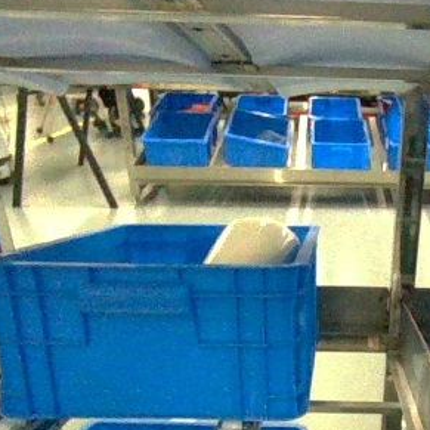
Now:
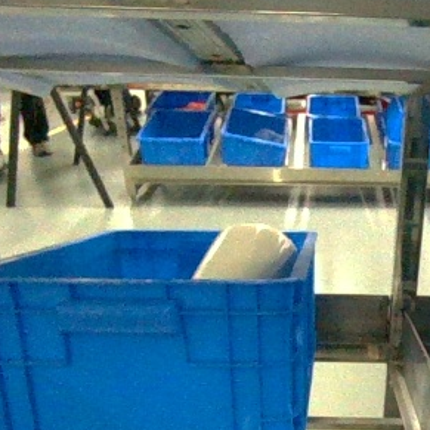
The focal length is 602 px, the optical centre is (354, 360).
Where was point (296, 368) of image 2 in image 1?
[299, 349]
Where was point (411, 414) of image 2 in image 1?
[409, 399]
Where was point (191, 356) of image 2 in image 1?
[201, 337]
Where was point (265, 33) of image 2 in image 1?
[273, 35]
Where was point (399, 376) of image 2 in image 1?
[398, 364]
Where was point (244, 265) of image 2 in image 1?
[250, 253]
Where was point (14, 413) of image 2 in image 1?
[35, 390]
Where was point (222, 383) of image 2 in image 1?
[230, 362]
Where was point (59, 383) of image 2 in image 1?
[78, 362]
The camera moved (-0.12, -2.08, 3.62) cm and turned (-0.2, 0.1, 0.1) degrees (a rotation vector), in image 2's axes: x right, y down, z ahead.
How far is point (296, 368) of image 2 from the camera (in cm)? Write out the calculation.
Same point in image 1: (299, 349)
Lens distortion: small
With the camera's turn undone = (299, 349) rotated by (0.2, -0.1, -0.1) degrees = (298, 347)
Disparity in y = 347 - 368 = -21 px
Pixels from centre = 347 - 360 = -13 px
Depth = (focal length · move down - pixels from centre · move ahead) / disparity = (602 · (-2.08) - (-13) · 3.62) / (-21) = (-1252.16 - (-47.06)) / (-21) = -1205.1 / (-21) = 57.4 cm
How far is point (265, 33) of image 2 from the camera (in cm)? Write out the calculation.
Same point in image 1: (273, 35)
Lens distortion: too large to triangulate
Depth ≈ 42.2 cm
